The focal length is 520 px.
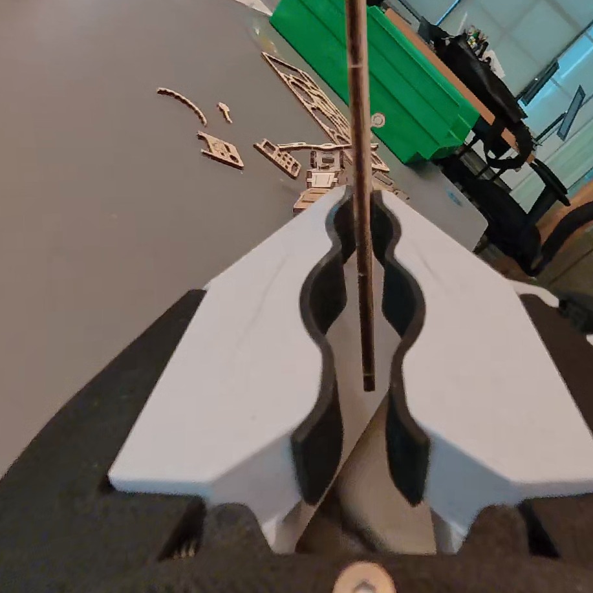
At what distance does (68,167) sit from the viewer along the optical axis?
23.5 cm

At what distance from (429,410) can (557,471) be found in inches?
0.71

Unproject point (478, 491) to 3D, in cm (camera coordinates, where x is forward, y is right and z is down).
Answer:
(6.7, 2.4, 2.5)

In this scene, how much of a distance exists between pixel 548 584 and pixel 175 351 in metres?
0.060

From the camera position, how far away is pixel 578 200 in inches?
104.61

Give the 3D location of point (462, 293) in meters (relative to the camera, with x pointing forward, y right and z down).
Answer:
(0.092, 0.031, -0.001)

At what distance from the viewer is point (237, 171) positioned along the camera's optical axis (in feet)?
1.089

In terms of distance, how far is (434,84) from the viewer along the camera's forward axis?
58.9 centimetres

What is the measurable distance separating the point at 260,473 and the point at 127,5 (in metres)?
0.422

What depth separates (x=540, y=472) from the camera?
2.54 inches

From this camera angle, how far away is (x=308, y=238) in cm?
11.0

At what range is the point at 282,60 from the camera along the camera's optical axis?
58.3 centimetres

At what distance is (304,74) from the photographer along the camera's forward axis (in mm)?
606

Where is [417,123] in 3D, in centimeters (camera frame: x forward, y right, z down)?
(61.7, 15.5, -21.7)

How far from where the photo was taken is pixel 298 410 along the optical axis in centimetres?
7.6
